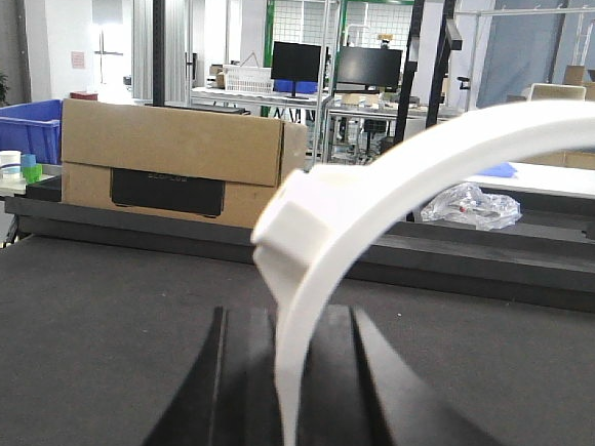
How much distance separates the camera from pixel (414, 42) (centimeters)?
164.4 cm
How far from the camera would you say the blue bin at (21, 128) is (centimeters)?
163.1 cm
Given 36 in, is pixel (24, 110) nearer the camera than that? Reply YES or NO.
NO
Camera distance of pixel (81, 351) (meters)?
0.686 m
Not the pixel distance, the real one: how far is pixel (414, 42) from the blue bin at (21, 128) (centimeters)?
130.5 cm
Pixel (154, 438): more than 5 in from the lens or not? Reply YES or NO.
NO
